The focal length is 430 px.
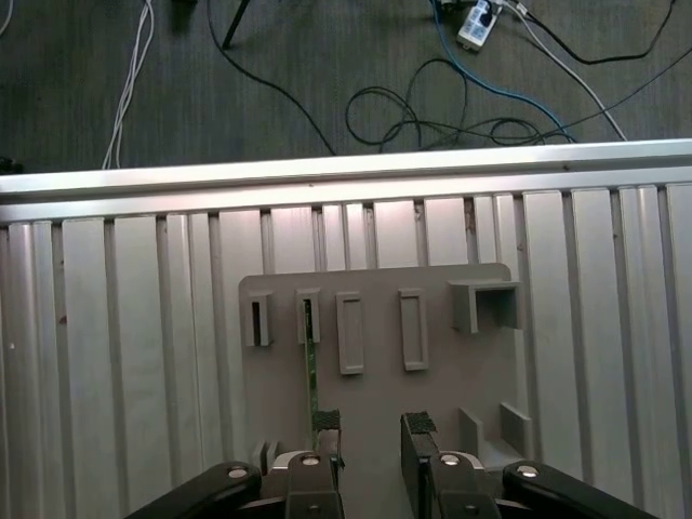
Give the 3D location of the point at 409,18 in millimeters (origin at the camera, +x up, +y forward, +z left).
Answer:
(694, 1195, -183)

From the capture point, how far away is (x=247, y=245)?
0.330 m

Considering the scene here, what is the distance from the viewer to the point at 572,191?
34.0 cm

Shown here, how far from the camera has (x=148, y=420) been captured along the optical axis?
321mm

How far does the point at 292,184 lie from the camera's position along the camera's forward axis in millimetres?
335

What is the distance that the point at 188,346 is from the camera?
0.326 meters

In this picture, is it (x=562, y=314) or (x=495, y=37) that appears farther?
(x=495, y=37)

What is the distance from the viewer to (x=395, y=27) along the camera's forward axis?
1.193m

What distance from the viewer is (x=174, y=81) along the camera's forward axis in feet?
3.829

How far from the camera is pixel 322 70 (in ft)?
3.881

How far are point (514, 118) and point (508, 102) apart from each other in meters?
0.049

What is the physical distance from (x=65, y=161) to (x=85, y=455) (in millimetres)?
1088

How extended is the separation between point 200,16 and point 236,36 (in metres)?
0.113

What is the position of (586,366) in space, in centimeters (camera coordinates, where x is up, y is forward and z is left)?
(-7.9, 33.5, -19.1)

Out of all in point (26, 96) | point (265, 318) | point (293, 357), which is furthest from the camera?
point (26, 96)

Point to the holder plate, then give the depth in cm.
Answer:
(487, 369), 32.5 cm

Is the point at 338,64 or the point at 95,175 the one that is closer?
the point at 95,175

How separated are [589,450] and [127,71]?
133.3 centimetres
